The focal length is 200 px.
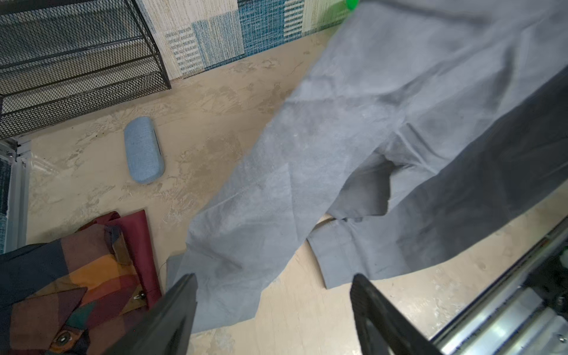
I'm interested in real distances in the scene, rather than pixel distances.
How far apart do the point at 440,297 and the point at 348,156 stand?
0.340 meters

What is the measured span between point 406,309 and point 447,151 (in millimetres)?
275

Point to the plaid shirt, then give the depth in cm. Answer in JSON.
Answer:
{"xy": [92, 270], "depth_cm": 27.8}

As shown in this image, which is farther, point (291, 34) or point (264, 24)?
point (291, 34)

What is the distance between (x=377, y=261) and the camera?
34.0cm

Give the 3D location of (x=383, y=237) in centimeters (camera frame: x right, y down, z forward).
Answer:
(19.8, 11.1, 35.3)

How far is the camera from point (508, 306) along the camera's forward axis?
31.9 cm

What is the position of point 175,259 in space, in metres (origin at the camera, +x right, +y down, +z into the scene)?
(-0.167, 0.141, 0.342)

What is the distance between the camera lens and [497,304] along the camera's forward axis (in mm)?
319

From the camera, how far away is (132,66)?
46.3 centimetres

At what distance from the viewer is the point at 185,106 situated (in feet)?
1.664

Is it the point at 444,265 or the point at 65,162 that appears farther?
the point at 65,162

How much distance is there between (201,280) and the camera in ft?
0.701

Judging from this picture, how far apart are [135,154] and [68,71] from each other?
0.238 meters

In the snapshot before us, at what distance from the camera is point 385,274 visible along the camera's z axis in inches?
13.14

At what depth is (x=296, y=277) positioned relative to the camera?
33.2cm

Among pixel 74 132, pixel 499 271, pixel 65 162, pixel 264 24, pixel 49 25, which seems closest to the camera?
pixel 499 271

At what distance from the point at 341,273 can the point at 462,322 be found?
196 mm
